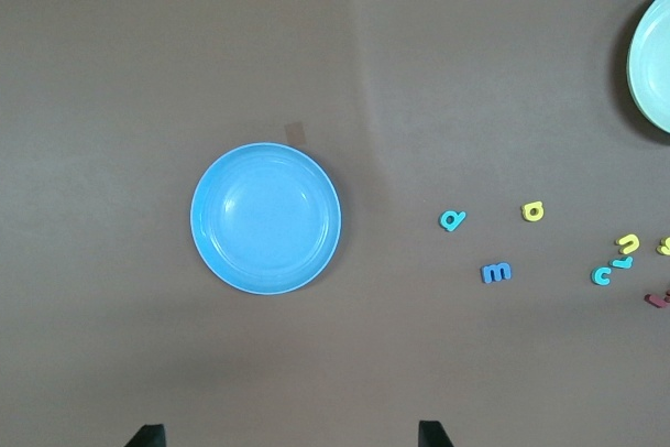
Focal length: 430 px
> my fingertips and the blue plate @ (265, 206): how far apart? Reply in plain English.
Distance from the claw tips to the blue plate @ (265, 206) is estimated at 17.4 inches.
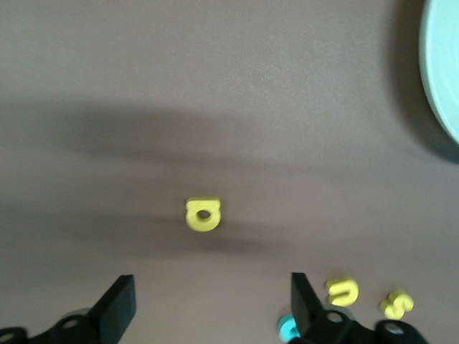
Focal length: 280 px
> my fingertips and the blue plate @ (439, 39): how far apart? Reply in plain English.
Distance from the claw tips to the blue plate @ (439, 39) is estimated at 8.1 inches.
